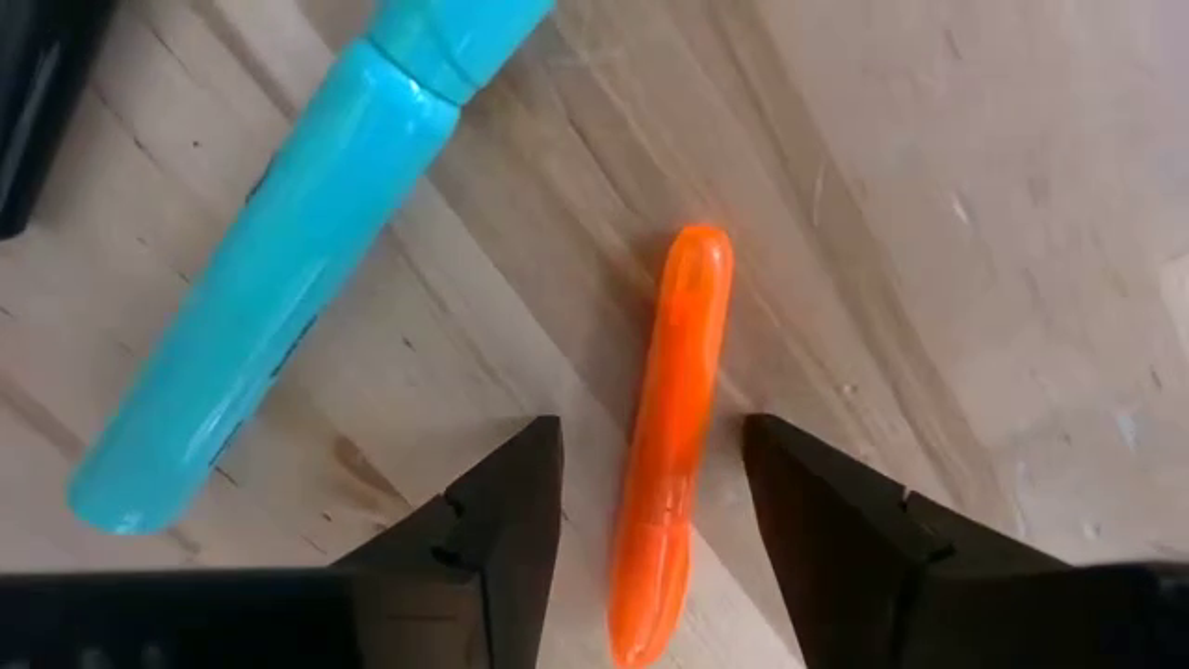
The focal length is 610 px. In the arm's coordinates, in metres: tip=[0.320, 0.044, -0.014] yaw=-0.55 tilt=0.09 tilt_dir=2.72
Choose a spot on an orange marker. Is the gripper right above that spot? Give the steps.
Orange marker: at (673, 432)
Where the gripper would land: (663, 440)
Gap right in the picture ≈ 0.002 m
Gap up in the picture ≈ 0.005 m
Picture right, in the arm's axes = (cos(yaw), sin(yaw)) = (cos(-0.55), sin(-0.55)) = (0.853, -0.523)
Picture up, in the arm's axes = (-sin(yaw), cos(yaw)) = (0.523, 0.853)
Move = gap right · picture right + gap up · picture up = 0.002 · (0.853, -0.523) + 0.005 · (0.523, 0.853) = (0.004, 0.003) m
Target = tip + move = (0.320, 0.044) + (0.004, 0.003) = (0.324, 0.047) m
Distance to move = √(0.004² + 0.003²) = 0.005 m
Lined up (within 0.02 m)? 0.005 < 0.02, so yes
